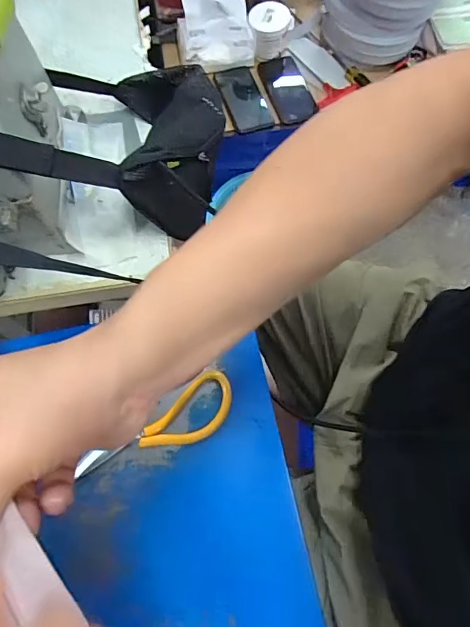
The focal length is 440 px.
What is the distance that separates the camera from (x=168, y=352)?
9.10 inches

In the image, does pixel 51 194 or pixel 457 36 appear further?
pixel 457 36

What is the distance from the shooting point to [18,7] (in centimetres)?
51.5

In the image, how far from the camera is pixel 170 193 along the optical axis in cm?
41.6

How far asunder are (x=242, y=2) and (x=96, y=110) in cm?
43.8

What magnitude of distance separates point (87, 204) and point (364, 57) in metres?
0.649

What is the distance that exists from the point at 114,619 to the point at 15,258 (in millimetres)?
333

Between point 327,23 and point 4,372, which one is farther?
point 327,23

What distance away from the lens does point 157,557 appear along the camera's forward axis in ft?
1.521

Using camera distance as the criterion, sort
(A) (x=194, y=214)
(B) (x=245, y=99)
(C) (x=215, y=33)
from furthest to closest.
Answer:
1. (B) (x=245, y=99)
2. (C) (x=215, y=33)
3. (A) (x=194, y=214)

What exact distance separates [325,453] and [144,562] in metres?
0.211

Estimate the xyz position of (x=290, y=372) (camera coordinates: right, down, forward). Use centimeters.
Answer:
(7.2, 7.4, 60.4)

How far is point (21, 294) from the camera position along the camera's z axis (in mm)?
438

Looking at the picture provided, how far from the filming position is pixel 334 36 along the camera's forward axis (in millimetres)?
799

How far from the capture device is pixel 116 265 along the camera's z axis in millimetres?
449

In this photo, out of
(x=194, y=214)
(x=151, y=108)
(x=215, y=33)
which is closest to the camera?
(x=194, y=214)

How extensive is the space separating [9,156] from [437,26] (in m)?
0.837

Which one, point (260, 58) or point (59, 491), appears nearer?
point (59, 491)

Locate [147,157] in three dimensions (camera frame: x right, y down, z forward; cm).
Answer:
(-8.0, -14.4, 38.9)

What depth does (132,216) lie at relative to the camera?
45.7 centimetres

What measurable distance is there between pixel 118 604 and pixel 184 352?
0.324 meters

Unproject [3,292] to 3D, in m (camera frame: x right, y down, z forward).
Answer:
(-0.232, -0.022, 0.433)

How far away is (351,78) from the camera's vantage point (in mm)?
805
